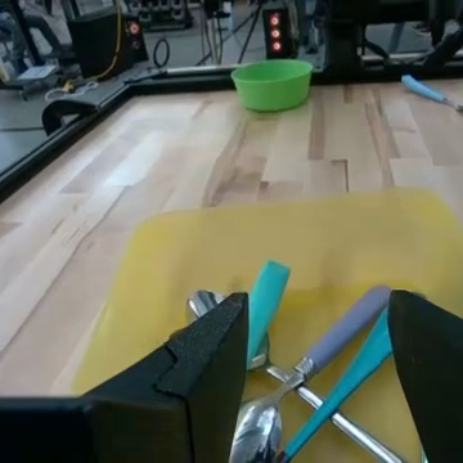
1. Does the direction the gripper faces take it within 3 cm of the yellow tray at <356, 242>?
no
